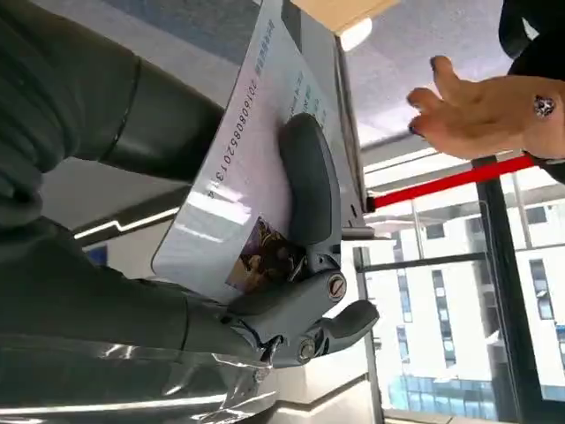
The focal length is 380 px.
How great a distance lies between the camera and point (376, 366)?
397.4 cm

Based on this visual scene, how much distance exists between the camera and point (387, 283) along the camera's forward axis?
158.09 inches

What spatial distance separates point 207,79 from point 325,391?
105.23 inches

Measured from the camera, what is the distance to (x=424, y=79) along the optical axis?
245.0cm

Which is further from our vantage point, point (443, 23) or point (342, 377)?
point (342, 377)

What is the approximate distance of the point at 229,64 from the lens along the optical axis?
2.064 metres

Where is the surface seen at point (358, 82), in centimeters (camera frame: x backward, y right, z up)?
(-242.3, 49.2, 83.0)

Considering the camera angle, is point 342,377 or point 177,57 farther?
point 342,377

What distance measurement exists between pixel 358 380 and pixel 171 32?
3.385 meters

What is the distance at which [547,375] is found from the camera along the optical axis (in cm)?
288.6

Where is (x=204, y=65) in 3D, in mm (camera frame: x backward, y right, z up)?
(-2058, -410, 775)

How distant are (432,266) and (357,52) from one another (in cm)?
242.5

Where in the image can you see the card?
[237, 189]

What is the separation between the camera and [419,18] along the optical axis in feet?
6.035

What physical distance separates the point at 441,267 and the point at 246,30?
9.551 ft

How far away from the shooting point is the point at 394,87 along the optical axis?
2.509 meters

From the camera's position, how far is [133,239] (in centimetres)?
510.9
